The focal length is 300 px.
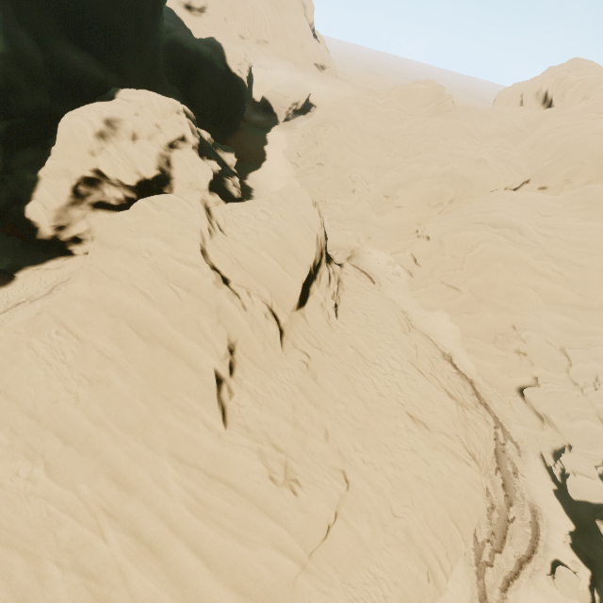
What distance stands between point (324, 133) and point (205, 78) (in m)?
21.3

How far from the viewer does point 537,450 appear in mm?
21484

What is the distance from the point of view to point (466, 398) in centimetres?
1991

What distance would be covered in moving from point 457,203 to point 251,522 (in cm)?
3415

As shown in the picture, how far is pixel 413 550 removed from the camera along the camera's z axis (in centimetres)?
1086

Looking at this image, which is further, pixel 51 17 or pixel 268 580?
pixel 51 17

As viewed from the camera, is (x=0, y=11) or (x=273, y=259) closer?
(x=273, y=259)

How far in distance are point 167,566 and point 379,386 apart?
11.2 meters

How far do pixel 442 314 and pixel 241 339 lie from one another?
77.5 feet

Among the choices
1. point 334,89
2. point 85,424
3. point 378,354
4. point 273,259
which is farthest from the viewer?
point 334,89

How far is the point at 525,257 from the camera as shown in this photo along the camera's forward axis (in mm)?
25938

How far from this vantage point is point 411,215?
115ft

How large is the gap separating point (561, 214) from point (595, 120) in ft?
43.2

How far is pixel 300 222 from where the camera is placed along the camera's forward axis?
18.0 m

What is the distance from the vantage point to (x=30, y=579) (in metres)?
9.05

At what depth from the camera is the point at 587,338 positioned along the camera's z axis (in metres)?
23.2

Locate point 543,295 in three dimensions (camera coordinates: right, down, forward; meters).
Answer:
(20.34, -0.52, 25.38)

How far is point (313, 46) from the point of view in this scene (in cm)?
7694

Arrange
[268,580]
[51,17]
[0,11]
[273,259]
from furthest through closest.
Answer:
[51,17]
[0,11]
[273,259]
[268,580]

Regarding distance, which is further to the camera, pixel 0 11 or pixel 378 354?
pixel 0 11

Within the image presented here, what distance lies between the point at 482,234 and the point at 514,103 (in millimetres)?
34799

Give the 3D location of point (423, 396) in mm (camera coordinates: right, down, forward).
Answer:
(6570, 5099, 16234)

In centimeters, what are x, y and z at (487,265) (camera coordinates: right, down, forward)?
(1645, -321, 2666)
